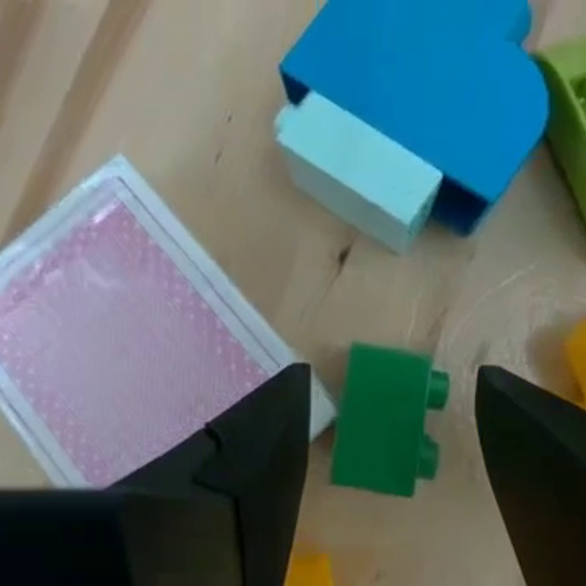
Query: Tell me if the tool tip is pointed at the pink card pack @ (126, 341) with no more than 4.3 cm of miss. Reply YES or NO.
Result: NO
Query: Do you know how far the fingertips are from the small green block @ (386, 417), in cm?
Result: roughly 1.3 cm
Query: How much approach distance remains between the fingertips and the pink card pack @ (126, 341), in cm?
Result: The pink card pack @ (126, 341) is 2.5 cm ahead.
